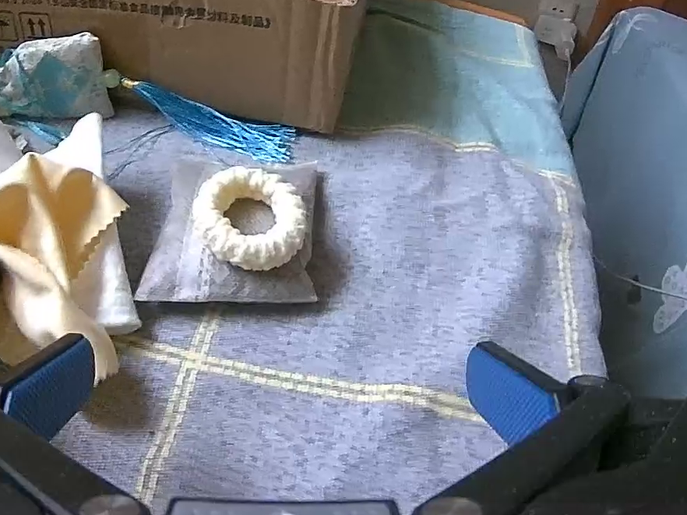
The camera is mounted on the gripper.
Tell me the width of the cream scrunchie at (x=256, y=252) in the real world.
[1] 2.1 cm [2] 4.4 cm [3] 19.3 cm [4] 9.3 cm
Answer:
2
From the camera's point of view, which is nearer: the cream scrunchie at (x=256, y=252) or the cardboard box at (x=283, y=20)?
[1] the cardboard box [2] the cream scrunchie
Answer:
2
